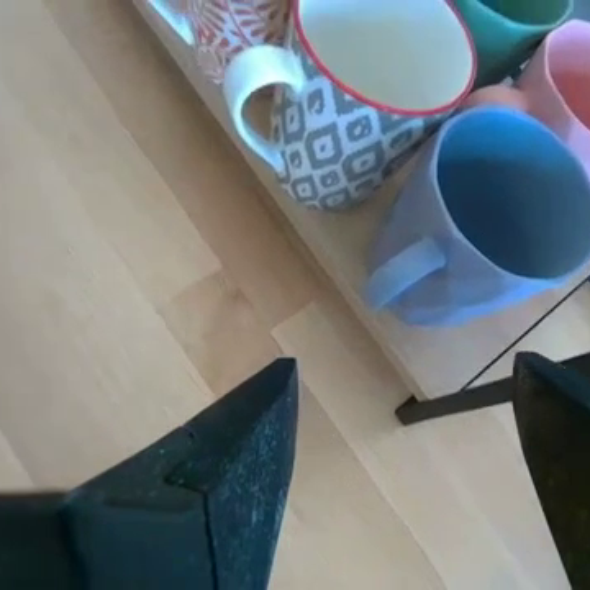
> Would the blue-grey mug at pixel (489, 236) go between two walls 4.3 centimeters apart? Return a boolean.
false
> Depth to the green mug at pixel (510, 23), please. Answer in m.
~0.276 meters
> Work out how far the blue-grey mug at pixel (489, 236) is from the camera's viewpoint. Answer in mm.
~291 millimeters
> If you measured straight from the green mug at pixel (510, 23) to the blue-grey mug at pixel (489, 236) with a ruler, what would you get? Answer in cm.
~11.0 centimeters
